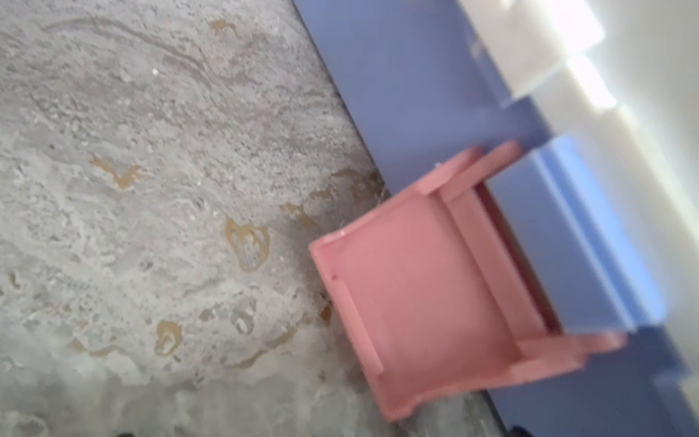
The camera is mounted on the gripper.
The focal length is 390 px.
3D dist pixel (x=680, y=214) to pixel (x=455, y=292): 43 mm
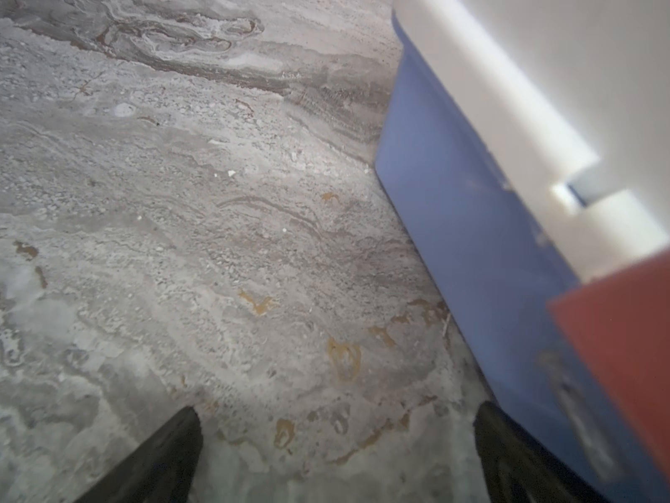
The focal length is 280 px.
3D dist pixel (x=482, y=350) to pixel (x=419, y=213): 59 mm
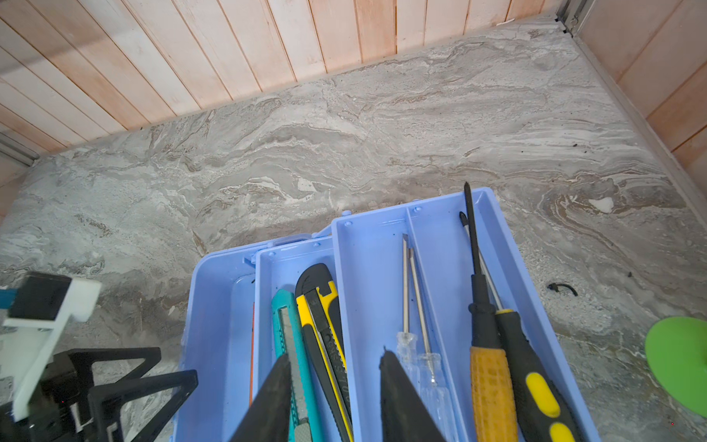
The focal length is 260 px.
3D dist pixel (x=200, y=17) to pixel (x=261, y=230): 353 mm
